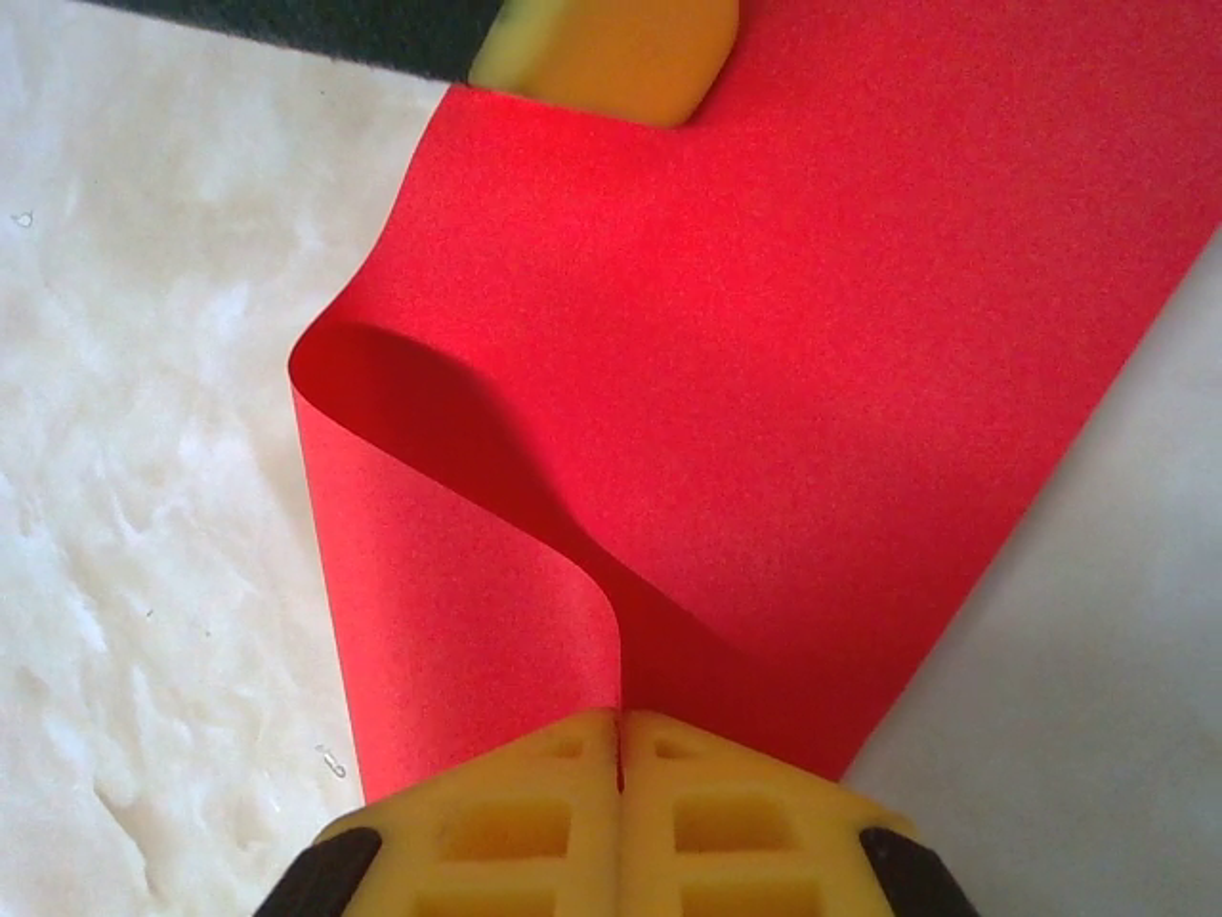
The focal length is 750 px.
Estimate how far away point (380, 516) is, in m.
0.118
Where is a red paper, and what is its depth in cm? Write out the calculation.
Position in the image: (684, 415)
Edges: (300, 412), (1116, 371)
Apparent span = √((1116 - 300)² + (412 - 371)²) = 817 px
Physical span ≈ 11.5 cm
Depth = focal length · physical span / apparent span = 750 · 11.5 / 817 = 10.6 cm
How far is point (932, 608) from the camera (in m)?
0.085
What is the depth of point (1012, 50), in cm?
8.1
